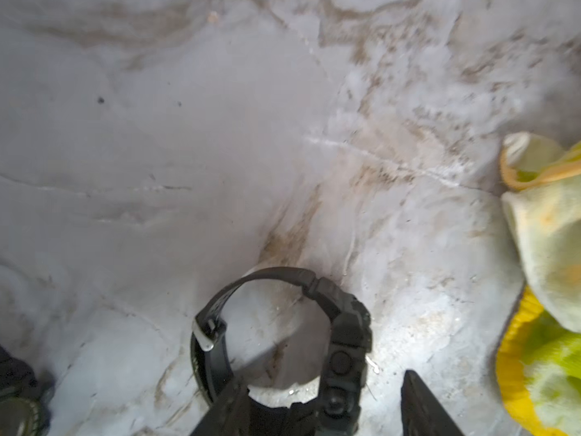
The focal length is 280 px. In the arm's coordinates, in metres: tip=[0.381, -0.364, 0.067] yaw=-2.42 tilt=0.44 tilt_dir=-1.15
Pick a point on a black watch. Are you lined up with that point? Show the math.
Black watch: pixel (341, 359)
Going straight down, the gripper lands at: (317, 382)
Gap right in the image ≈ 0.008 m
Gap up in the image ≈ 0.008 m
Image right, in the arm's axes = (cos(yaw), sin(yaw)) = (cos(-2.42), sin(-2.42)) = (-0.751, -0.661)
Image up, in the arm's axes = (-sin(yaw), cos(yaw)) = (0.661, -0.751)
Move = gap right × image right + gap up × image up = 0.008 × (-0.751, -0.661) + 0.008 × (0.661, -0.751) = (-0.001, -0.011) m
New position = tip + move = (0.381, -0.364) + (-0.001, -0.011) = (0.380, -0.375) m
Length of the move = √((-0.001)² + (-0.011)²) = 0.011 m
Lined up (within 0.02 m)? 0.011 < 0.02, so yes
